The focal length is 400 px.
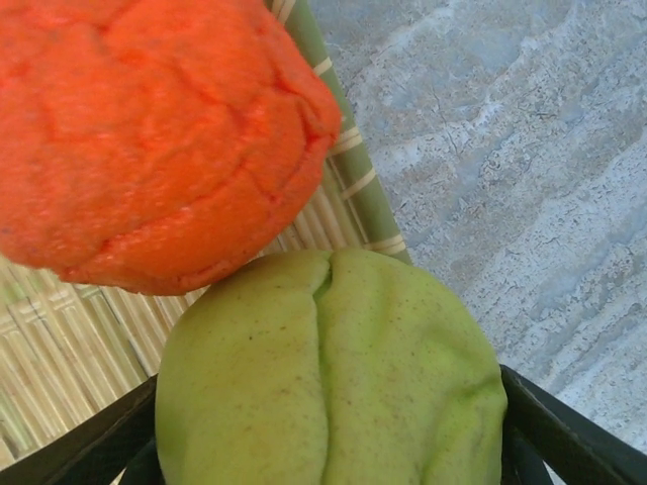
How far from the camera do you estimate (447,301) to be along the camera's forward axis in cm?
8.1

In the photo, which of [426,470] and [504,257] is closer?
[426,470]

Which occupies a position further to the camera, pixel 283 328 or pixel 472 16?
pixel 472 16

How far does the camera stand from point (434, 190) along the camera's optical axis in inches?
4.66

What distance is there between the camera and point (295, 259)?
0.08 m

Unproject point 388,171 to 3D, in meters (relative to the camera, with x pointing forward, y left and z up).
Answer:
(0.116, -0.018, 0.021)

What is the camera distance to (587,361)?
0.433 feet

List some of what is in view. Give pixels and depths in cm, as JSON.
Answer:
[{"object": "green fruit", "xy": [324, 334], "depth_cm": 6.8}, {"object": "orange fruit", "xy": [152, 131], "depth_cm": 4.7}]

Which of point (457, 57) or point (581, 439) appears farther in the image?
point (457, 57)

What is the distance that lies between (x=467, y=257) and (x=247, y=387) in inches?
3.31

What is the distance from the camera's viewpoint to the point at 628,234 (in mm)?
130

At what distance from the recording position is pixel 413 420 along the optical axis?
0.06 m

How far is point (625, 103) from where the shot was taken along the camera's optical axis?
125 millimetres

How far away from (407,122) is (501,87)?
3.2 cm

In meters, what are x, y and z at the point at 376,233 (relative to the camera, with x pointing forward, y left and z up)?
(0.105, -0.013, 0.002)

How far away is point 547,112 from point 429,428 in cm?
10.5

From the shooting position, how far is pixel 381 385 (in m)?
0.06

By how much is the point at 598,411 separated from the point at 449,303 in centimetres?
9.8
